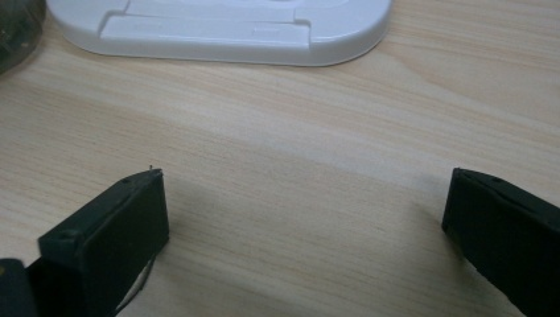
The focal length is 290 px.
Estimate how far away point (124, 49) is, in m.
0.131
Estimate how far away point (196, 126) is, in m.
0.118
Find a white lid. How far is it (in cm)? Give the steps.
Position in the image: (218, 29)
Edge pixels: (64, 33), (386, 33)
Size in pixels = 386 - 64 = 322 px
Actual size ~ 15.1 cm
Distance from the camera = focal length * actual size / size in pixels = 290 * 15.1 / 322 = 13.6 cm
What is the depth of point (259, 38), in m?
0.125
